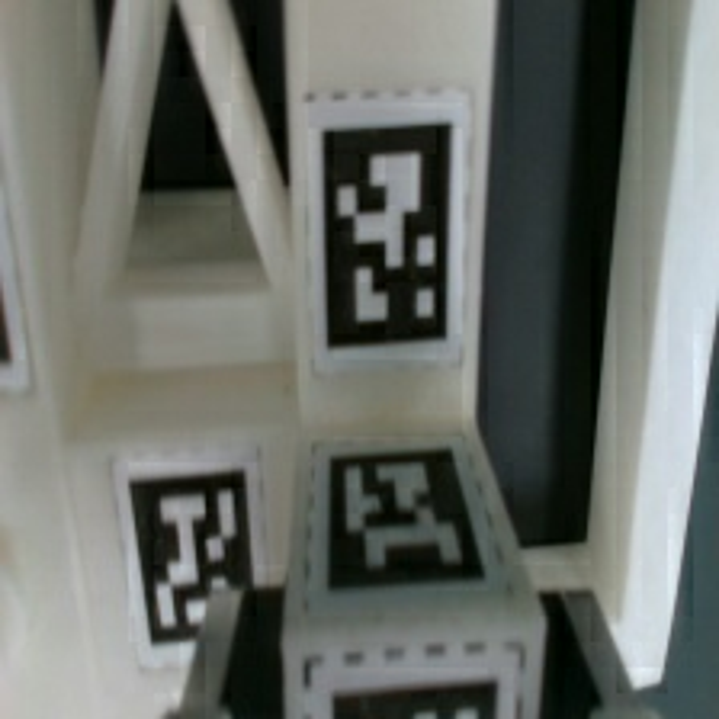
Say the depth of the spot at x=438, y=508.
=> 7.1 cm
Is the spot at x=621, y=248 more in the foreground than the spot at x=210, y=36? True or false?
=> False
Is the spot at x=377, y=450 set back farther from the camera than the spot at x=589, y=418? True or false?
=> False
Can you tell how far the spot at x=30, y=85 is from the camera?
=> 7.8 cm
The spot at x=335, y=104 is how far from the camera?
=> 7.8 cm
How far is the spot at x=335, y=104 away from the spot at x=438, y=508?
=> 3.7 cm
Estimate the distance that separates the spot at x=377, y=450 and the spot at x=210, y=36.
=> 4.7 cm
